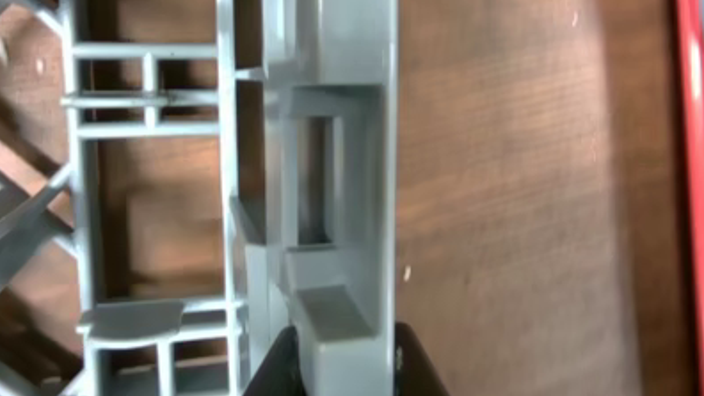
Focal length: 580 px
1. Relative to the camera, is pixel (x=424, y=311) nearer than pixel (x=63, y=150)?
A) No B) Yes
A) No
2. What distance separates pixel (x=424, y=311) from pixel (x=251, y=142)?
A) 3.1 inches B) 5.5 inches
A) 3.1 inches
3. Report the depth value at pixel (x=251, y=142).
A) 9.9 inches B) 2.3 inches C) 6.1 inches D) 3.8 inches
C) 6.1 inches
4. What is the true 3D distance from pixel (x=43, y=269) to pixel (x=63, y=150)?
A) 0.7 inches B) 1.3 inches
B) 1.3 inches
5. Depth to pixel (x=192, y=180), please.
A) 4.3 inches B) 6.3 inches C) 9.2 inches D) 3.0 inches
B) 6.3 inches
6. Please tell me whether pixel (x=408, y=167) or pixel (x=0, y=194) is farther from the camera.
A) pixel (x=0, y=194) B) pixel (x=408, y=167)
B) pixel (x=408, y=167)
7. Kindly provide the distance between pixel (x=192, y=180) and pixel (x=408, y=167).
A) 5.5 inches B) 26.0 inches C) 12.0 inches D) 2.5 inches
D) 2.5 inches
8. Tell me how far into the scene pixel (x=43, y=269) sits, measured from the camera.
A) 9.1 inches B) 6.1 inches C) 2.7 inches D) 4.1 inches
B) 6.1 inches
